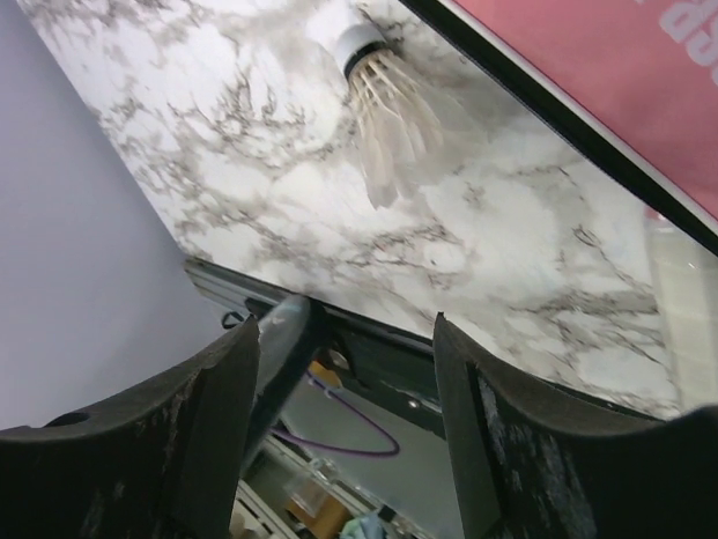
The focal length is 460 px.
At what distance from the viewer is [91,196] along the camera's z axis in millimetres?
645

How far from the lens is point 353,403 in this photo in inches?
23.61

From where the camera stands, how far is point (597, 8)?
13.6cm

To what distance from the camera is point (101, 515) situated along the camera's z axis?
0.203 feet

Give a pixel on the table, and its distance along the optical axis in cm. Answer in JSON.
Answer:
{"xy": [222, 164], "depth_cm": 43.5}

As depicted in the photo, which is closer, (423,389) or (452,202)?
(452,202)

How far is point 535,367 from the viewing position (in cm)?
30.5

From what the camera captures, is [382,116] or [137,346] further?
[137,346]

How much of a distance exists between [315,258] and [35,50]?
0.47 metres

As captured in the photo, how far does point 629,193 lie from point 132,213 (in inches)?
26.66

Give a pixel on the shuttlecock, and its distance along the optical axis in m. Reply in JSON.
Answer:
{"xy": [377, 101], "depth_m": 0.205}

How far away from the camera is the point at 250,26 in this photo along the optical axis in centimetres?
28.5

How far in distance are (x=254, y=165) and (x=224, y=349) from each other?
0.992 ft

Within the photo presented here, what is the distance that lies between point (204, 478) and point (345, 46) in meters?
0.20

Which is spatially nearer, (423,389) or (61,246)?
(423,389)

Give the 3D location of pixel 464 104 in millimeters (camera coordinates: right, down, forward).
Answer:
(51, -80, 218)

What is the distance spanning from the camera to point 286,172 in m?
0.37

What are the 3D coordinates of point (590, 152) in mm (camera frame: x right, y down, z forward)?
(82, -42, 160)

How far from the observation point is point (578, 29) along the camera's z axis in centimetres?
14.3
